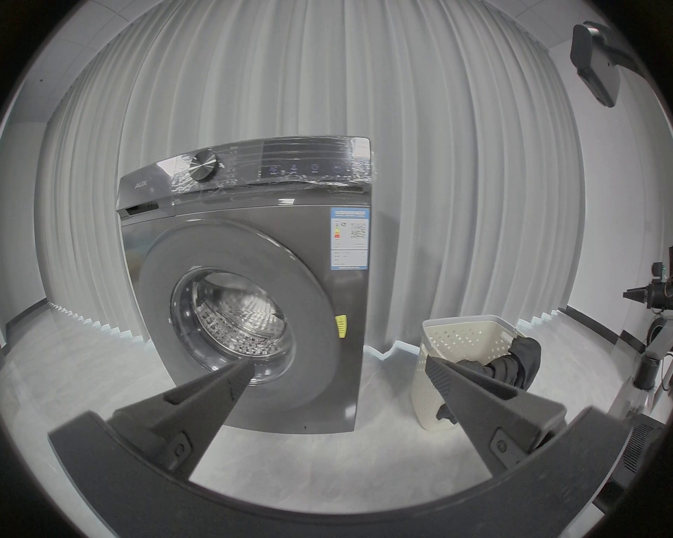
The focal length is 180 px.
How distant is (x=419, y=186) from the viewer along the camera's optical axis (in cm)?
74.8

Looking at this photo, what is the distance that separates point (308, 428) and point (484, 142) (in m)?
1.437

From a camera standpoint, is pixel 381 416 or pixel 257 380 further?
pixel 381 416

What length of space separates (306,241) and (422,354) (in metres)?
0.539

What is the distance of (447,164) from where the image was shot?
0.650 m

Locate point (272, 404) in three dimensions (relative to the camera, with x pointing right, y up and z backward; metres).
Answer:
(-0.169, -0.358, -0.399)

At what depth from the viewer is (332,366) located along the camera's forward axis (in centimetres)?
33.9

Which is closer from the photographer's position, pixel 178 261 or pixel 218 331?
pixel 178 261

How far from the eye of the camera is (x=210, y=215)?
285 mm

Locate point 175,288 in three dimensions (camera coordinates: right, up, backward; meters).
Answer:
(-0.348, -0.042, -0.315)

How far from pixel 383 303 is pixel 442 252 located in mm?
365

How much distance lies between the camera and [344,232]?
0.314 meters

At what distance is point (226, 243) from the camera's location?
11.23 inches

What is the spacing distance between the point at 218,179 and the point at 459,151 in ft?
3.203

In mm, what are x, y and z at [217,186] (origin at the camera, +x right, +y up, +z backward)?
(-205, 143, -266)

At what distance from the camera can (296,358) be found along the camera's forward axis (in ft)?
1.163

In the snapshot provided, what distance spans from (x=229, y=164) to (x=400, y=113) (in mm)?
712

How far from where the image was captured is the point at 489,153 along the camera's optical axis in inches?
26.59

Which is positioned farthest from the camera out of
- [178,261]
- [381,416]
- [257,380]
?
[381,416]

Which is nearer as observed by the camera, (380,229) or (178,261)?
(178,261)

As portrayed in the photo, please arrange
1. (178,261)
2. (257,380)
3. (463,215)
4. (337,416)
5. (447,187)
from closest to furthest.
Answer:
(178,261)
(257,380)
(337,416)
(447,187)
(463,215)

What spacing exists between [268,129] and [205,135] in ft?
0.991

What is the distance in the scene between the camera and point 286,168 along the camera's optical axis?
272 millimetres
